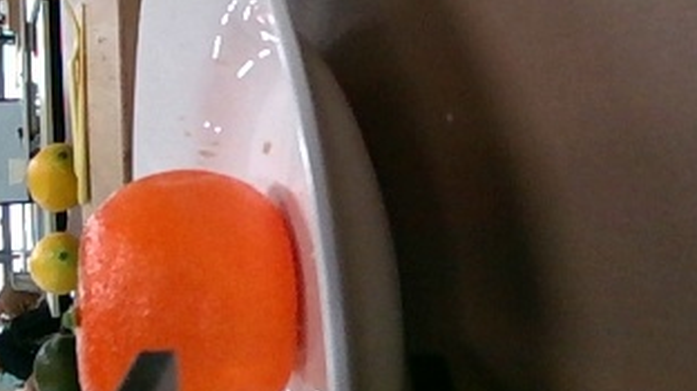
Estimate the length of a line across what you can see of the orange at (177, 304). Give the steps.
Physical span ≈ 5.3 cm
Edge pixels: (79, 304), (298, 304)
Span in the image = 298 - 79 = 219 px
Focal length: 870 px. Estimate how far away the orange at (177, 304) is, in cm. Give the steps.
Distance from the camera = focal length * physical span / span in the image = 870 * 5.3 / 219 = 21.1 cm
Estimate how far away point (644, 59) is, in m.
0.118
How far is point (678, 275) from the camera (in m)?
0.113
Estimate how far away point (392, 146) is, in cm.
19.2
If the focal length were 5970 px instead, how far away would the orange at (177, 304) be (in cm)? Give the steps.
Distance from the camera = focal length * physical span / span in the image = 5970 * 5.3 / 219 = 144.5 cm
